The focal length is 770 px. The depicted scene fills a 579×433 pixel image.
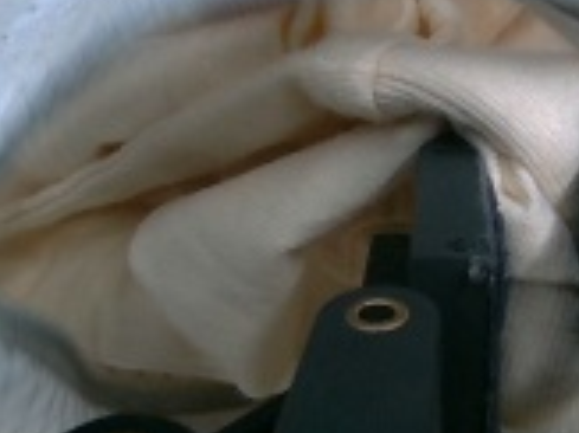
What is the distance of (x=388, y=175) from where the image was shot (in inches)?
4.32

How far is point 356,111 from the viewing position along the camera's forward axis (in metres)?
0.11

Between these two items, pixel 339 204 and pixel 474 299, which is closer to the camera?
pixel 474 299

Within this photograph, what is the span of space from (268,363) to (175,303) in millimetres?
18

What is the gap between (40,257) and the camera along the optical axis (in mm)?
179

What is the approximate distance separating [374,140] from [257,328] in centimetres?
3.6

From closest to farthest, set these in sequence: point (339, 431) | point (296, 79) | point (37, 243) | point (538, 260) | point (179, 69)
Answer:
1. point (339, 431)
2. point (538, 260)
3. point (296, 79)
4. point (179, 69)
5. point (37, 243)

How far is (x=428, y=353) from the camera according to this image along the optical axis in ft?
0.22

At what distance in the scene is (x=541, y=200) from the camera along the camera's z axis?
98 millimetres

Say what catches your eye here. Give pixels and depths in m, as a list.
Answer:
- cream garment (424, 101): 0.103 m

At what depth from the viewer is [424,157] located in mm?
97

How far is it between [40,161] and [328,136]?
66 mm

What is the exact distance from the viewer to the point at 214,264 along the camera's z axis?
127mm

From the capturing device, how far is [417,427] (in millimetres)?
59

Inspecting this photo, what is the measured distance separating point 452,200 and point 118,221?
98 mm

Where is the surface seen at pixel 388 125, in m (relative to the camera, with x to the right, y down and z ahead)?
(0.015, -0.013, 0.112)

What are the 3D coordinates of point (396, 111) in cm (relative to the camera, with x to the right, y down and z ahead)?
(1.5, -1.5, 10.8)

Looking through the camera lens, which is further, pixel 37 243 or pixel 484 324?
pixel 37 243
